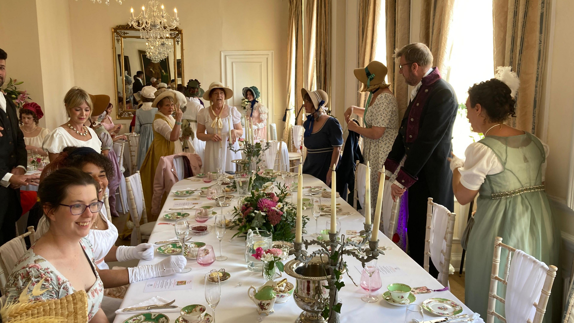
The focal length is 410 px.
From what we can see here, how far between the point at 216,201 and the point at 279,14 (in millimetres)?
7747

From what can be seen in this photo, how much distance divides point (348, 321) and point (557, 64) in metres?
1.70

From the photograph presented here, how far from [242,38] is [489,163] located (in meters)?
8.42

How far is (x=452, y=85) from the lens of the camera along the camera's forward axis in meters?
3.71

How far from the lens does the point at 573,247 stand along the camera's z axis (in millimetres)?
2037

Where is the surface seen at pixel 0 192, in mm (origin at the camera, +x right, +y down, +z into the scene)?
(-2036, 222, 2889)

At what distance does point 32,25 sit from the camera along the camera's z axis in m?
6.52

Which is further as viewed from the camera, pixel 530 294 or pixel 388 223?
pixel 388 223

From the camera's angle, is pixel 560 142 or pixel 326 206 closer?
pixel 560 142

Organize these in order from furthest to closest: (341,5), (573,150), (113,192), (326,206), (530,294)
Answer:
(341,5) → (113,192) → (326,206) → (573,150) → (530,294)

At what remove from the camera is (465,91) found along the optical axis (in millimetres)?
3762

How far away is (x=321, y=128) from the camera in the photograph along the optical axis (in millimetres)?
4324

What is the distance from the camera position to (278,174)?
411 cm

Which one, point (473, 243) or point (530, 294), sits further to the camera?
point (473, 243)

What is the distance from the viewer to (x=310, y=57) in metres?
7.96

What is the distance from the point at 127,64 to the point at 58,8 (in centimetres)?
172

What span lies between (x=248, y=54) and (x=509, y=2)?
25.7 ft

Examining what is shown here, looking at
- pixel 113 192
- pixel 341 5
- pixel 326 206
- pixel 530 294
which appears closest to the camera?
pixel 530 294

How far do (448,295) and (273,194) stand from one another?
3.67 ft

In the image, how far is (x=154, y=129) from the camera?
4.77m

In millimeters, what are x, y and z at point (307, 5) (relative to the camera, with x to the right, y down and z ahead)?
(406, -3030, 7926)

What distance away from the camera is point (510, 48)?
2.38 m

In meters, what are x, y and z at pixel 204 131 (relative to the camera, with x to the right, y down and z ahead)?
(-1.03, -0.38, 5.09)
